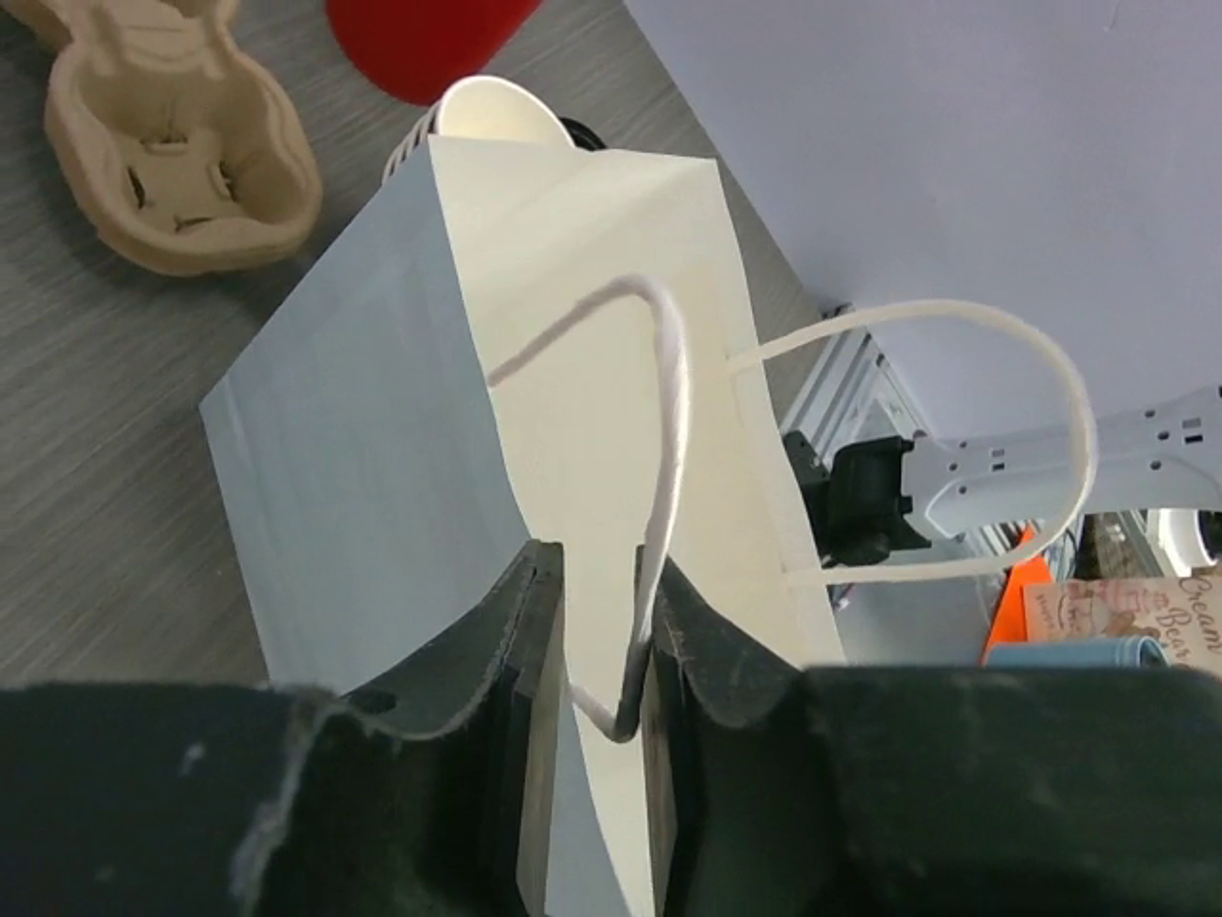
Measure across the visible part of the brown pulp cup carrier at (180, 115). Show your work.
Actual size ≈ 10.7 cm
Opposite edges: (58, 159), (276, 81)
Size in the image = sqrt((276 - 58)^2 + (159 - 81)^2) = 232 px
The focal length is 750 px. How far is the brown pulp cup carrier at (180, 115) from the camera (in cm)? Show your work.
Distance = focal length * actual size / size in the image = 750 * 10.7 / 232 = 34.6 cm
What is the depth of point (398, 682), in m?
0.078
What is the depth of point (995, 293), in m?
0.744
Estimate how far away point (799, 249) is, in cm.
78.3
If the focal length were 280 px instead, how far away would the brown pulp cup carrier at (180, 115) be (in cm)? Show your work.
Distance = focal length * actual size / size in the image = 280 * 10.7 / 232 = 12.9 cm
